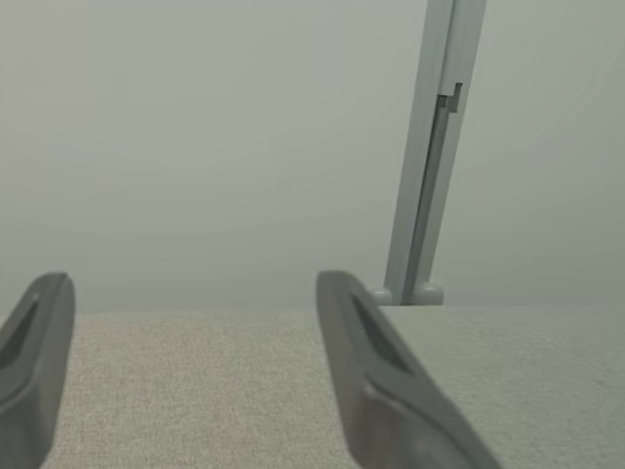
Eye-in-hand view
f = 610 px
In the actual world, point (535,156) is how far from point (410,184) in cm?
16.3
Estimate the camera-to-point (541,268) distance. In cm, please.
88.1
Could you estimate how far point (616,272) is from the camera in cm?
91.1
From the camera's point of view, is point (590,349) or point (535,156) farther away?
point (535,156)
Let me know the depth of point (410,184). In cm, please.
77.9
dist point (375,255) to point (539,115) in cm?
25.6
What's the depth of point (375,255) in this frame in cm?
80.3
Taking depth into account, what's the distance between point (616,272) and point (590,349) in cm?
49.5
